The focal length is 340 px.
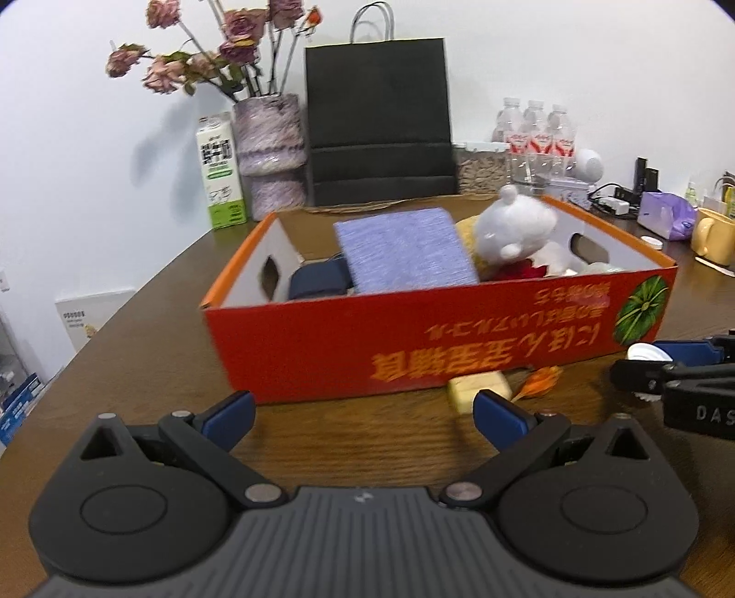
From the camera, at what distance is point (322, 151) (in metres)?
0.568

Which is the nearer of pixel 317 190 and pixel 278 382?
pixel 278 382

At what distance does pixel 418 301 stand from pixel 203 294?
29.0cm

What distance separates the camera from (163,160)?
658 mm

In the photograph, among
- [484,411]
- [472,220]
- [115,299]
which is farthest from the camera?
[115,299]

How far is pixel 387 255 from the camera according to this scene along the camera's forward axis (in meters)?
0.250

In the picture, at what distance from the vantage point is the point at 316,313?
17.0cm

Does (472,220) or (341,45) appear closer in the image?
(472,220)

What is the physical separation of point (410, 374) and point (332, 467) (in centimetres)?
7.0

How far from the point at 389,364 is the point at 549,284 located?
0.333 ft

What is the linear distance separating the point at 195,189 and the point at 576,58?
3.150 feet

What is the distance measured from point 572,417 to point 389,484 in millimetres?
115

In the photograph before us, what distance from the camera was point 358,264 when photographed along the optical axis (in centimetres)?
24.2

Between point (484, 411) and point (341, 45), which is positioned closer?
point (484, 411)

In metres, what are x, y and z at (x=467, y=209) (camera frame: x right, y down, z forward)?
(0.119, -0.114, 0.379)

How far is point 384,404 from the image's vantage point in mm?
200

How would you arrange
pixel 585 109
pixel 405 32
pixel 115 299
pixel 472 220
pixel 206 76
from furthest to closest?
pixel 115 299, pixel 585 109, pixel 405 32, pixel 206 76, pixel 472 220

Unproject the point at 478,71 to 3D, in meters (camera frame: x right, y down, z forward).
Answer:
(0.239, -0.499, 0.576)

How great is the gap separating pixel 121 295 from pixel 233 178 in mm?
551

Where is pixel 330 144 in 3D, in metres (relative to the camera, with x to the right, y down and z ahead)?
(-0.062, -0.291, 0.563)

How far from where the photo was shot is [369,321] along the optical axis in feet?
0.572

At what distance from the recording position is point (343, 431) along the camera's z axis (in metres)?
0.186

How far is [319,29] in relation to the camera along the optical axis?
0.532 m
